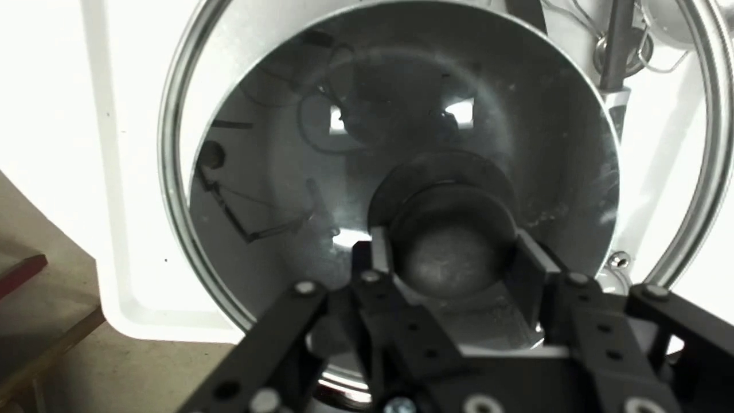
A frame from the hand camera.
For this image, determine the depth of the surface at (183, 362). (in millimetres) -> 1364 millimetres
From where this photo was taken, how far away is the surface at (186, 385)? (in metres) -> 1.407 metres
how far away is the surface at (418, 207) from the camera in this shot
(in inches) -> 6.0 inches
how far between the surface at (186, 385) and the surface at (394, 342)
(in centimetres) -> 155.6 centimetres
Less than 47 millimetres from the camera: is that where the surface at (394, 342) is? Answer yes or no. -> no
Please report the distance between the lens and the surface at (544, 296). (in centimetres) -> 13.3 centimetres
